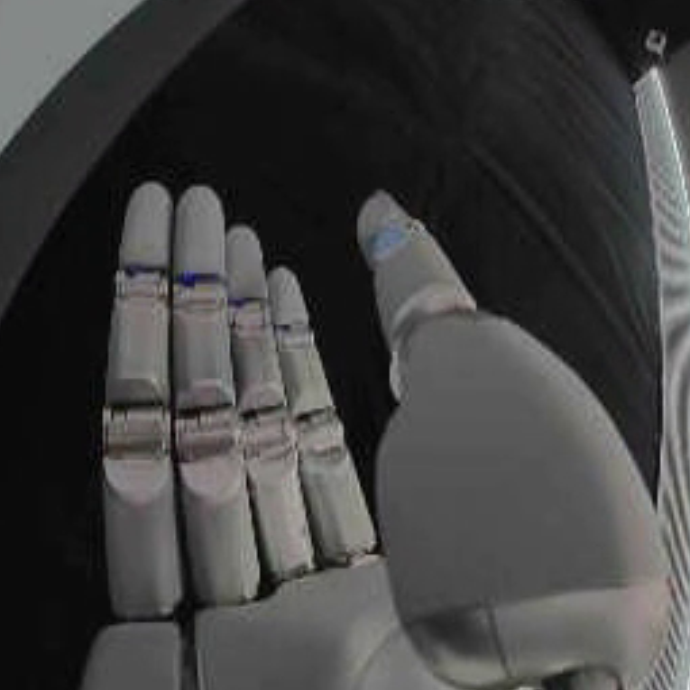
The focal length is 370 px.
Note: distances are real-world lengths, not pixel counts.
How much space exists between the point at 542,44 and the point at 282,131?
144.8 centimetres

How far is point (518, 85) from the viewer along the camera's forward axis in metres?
1.093

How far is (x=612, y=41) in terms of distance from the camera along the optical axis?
6.694 feet

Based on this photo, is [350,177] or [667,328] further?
[667,328]

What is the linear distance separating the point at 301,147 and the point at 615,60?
9.361 feet

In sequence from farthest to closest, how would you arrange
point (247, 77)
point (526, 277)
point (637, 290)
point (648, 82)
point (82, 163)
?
point (648, 82) → point (637, 290) → point (526, 277) → point (247, 77) → point (82, 163)

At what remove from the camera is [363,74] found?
77.9cm

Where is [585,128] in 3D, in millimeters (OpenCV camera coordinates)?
(1046, -779, 1278)

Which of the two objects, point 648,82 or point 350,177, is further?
point 648,82

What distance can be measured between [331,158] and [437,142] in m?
0.310

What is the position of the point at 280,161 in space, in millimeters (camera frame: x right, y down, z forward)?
(-122, -270, 635)

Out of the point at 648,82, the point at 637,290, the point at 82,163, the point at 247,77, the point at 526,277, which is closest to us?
the point at 82,163

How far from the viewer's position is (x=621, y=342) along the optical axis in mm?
1001

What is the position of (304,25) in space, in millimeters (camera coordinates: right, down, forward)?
(-107, -604, 739)

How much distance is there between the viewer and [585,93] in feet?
4.579

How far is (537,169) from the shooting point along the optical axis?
100.2 cm

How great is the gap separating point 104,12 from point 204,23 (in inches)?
6.84

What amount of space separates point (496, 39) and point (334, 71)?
2.691 feet

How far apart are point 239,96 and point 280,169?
0.153m

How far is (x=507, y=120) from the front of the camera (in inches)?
39.18

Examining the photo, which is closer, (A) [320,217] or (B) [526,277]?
(A) [320,217]

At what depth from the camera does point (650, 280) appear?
123.4 cm

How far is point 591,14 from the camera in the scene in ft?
6.609
